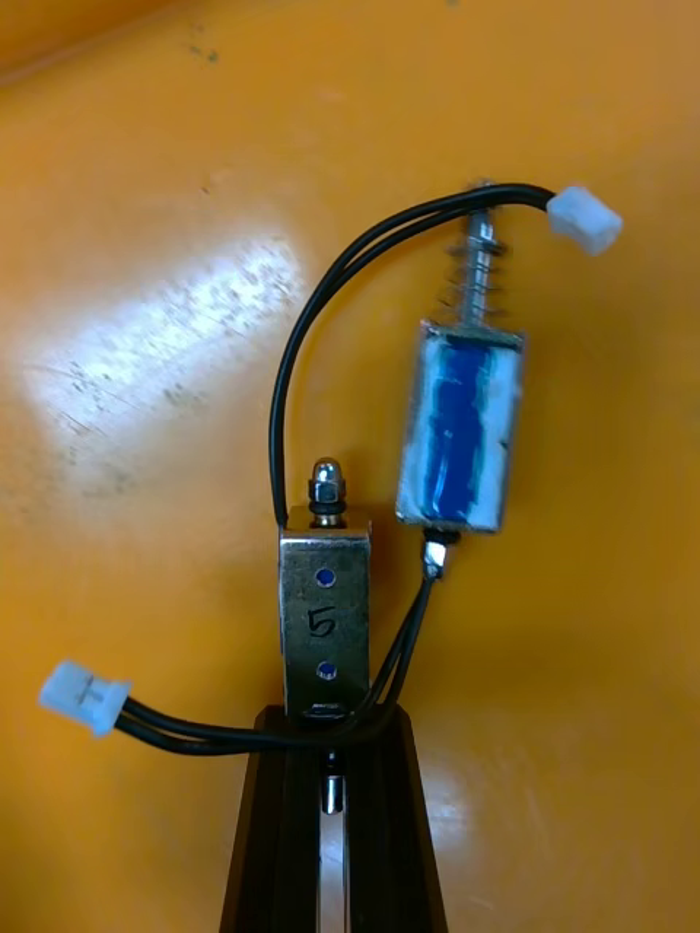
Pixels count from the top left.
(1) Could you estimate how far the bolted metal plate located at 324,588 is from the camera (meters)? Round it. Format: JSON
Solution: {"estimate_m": 0.09}
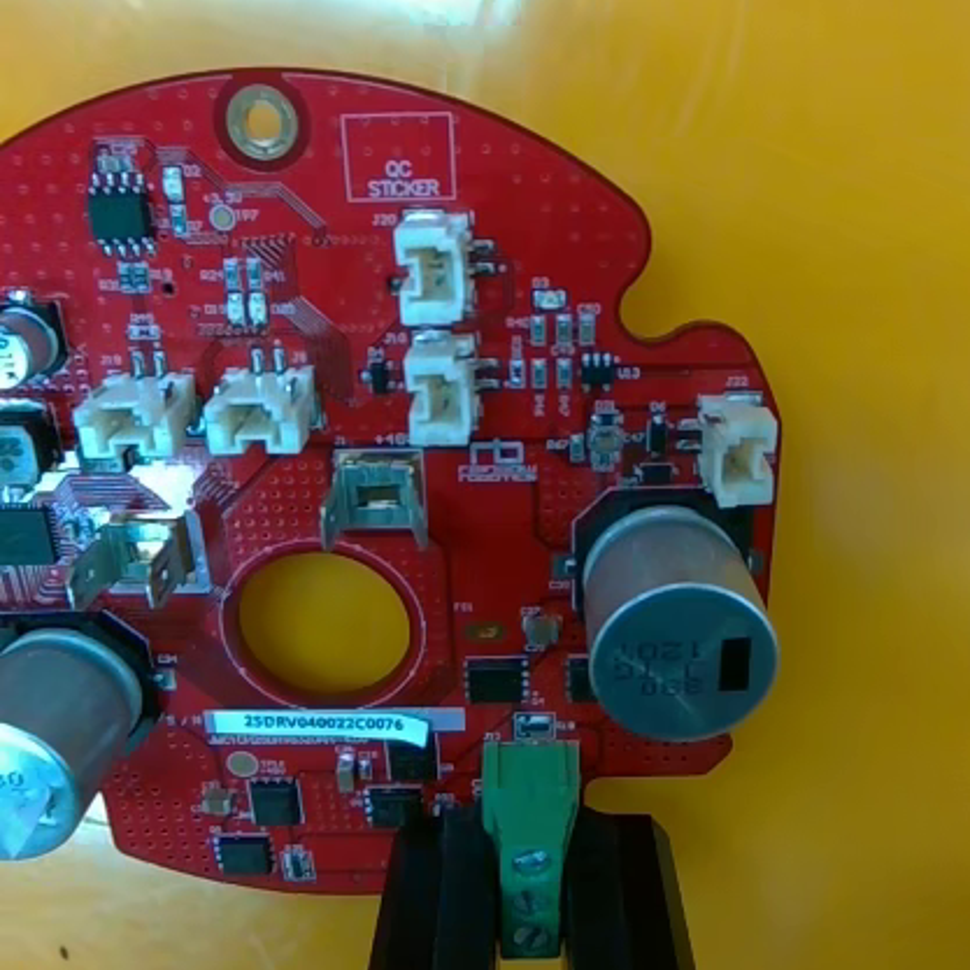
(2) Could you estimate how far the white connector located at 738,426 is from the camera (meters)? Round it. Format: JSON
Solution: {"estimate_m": 0.09}
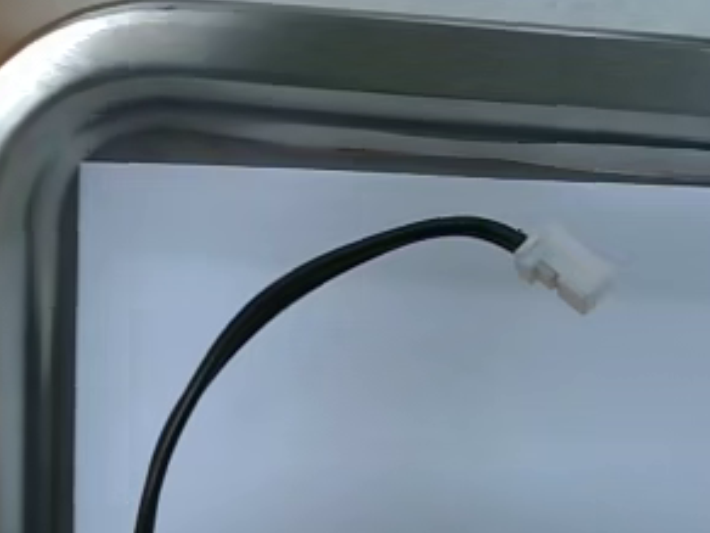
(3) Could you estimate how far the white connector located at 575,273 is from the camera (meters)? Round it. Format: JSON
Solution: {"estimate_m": 0.19}
